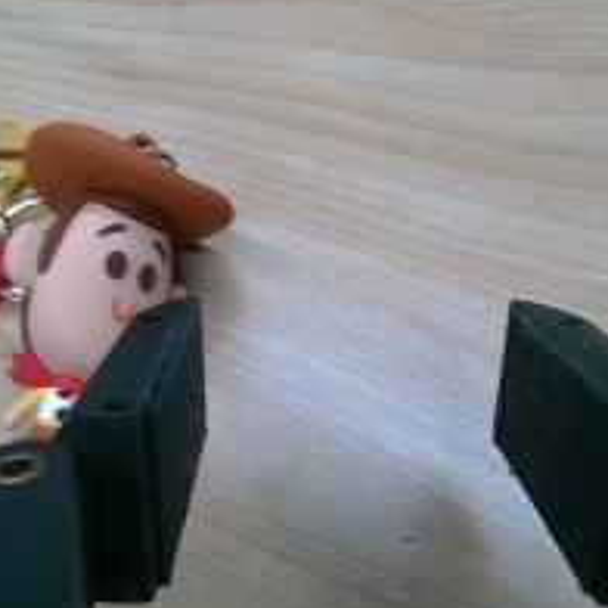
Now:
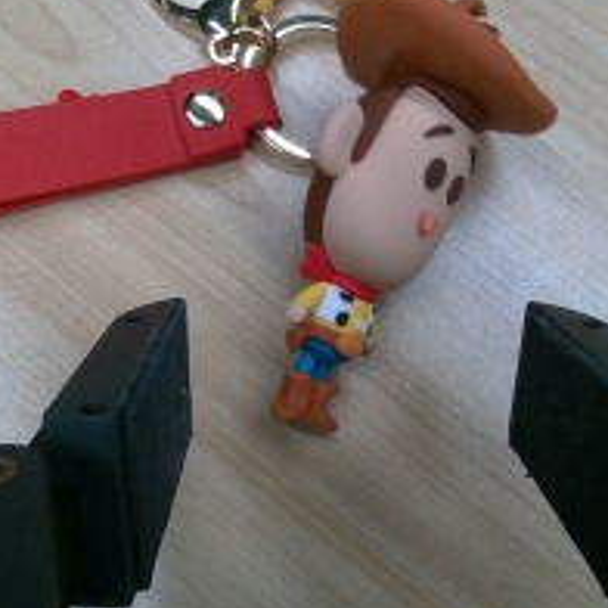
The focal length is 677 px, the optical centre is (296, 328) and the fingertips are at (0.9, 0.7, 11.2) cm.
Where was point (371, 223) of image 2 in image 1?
[66, 320]
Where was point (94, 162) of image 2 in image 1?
out of view
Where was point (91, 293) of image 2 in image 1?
out of view
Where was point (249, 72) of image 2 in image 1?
out of view
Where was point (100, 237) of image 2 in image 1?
out of view
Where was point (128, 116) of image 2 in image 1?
out of view
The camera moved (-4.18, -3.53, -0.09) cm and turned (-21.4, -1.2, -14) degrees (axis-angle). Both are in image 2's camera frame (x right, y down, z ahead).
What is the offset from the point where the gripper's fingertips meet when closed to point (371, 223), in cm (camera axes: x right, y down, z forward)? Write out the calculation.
In image 1: (66, 320)
Lens distortion: small
With the camera's turn undone = (66, 320) rotated by (21.4, 1.2, 14) degrees = (103, -4)
Shift in x = 103 - 371 = -268 px
Pixels from centre = 103 - 296 = -193 px
Depth = (focal length * move right - pixels from centre * move ahead) / shift = (677 * (-4.18) - (-193) * (-0.09)) / (-268) = (-2829.86 - 17.37) / (-268) = -2847.23 / (-268) = 10.6 cm
Right of the camera = (x - centre x) * depth / focal length = (371 - 296) * 10.6 / 677 = 1.2 cm
Down from the camera = (y - centre y) * depth / focal length = (223 - 328) * 10.6 / 677 = -1.6 cm
From the fingertips = (right, down, depth) - fingertips = (1.2, -1.6, 10.6) - (0.9, 0.7, 11.2) = (0.3, -2.3, -0.6) cm
Would the fingertips close on that exact spot? no
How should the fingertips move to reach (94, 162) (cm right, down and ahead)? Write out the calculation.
In image 1: out of view, so can't triangulate
Depth ~ 12.2 cm
Right of the camera = (x - centre x) * depth / focal length = (94 - 296) * 12.2 / 677 = -3.6 cm
Down from the camera = (y - centre y) * depth / focal length = (162 - 328) * 12.2 / 677 = -3.0 cm
From the fingertips = (right, down, depth) - fingertips = (-3.6, -3.0, 12.2) - (0.9, 0.7, 11.2) = (-4.5, -3.7, 1.0) cm
Would the fingertips close on that exact spot? no
